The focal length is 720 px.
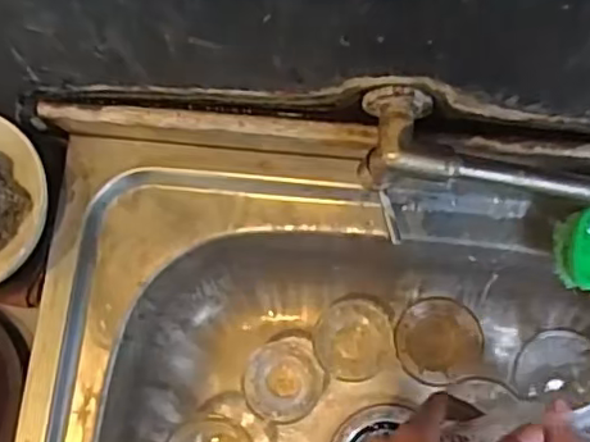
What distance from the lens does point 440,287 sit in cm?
67.5

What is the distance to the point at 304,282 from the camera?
69.1 cm

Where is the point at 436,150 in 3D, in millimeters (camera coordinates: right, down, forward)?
(94, -47, 481)

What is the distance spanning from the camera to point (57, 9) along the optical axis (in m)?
0.424

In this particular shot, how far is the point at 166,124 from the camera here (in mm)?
533

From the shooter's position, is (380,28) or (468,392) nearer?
(380,28)

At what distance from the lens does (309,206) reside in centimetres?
58.0

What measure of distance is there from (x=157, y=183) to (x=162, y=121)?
0.065 m

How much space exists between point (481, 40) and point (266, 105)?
0.544 ft

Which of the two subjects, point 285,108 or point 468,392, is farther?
point 468,392

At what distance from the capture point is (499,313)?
671 millimetres

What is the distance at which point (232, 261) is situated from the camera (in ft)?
2.217

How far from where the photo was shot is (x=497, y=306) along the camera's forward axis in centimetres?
66.7

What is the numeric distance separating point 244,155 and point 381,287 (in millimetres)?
198

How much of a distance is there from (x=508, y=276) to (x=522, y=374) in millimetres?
107

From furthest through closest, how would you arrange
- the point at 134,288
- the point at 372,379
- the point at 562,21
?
the point at 372,379
the point at 134,288
the point at 562,21

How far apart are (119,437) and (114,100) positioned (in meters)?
0.278

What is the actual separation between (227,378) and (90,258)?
18.4 centimetres

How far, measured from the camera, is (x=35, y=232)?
576 millimetres

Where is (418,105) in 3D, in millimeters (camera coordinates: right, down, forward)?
(83, -77, 483)

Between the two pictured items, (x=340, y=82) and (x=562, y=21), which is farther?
(x=340, y=82)

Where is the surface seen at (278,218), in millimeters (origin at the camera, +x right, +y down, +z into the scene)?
(-13, -2, 584)

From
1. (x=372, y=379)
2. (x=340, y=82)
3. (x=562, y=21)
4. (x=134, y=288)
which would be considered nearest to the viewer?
(x=562, y=21)
